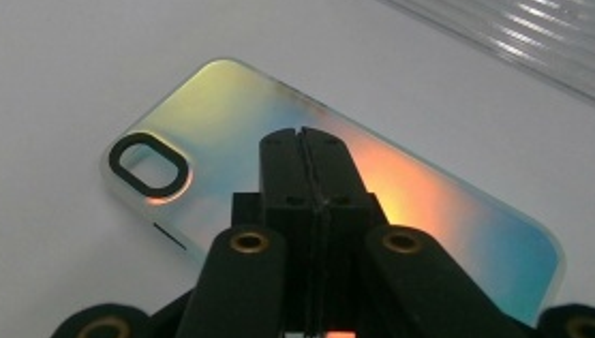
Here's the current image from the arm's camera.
Along the optical axis, the surface at column 433, row 1 is offset behind the surface at column 236, row 80 by 3.6 cm.
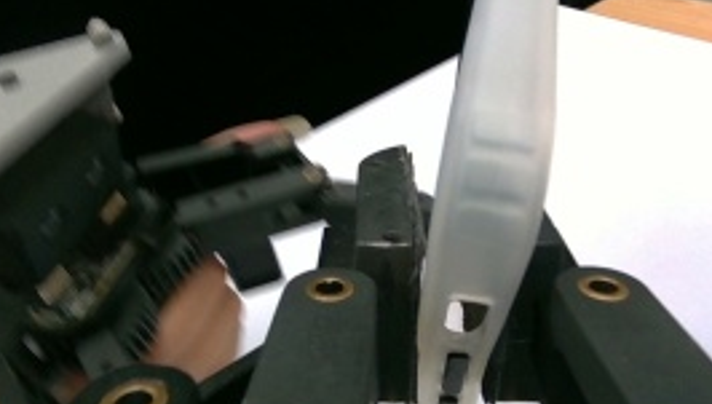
Along the optical axis, the surface at column 611, row 207 is offset behind the surface at column 327, row 287 by 25.7 cm.
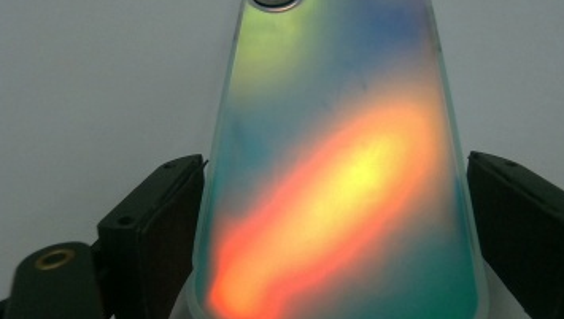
Along the optical axis, the surface at column 424, row 11 is offset behind the surface at column 434, row 318 by 4.5 cm.
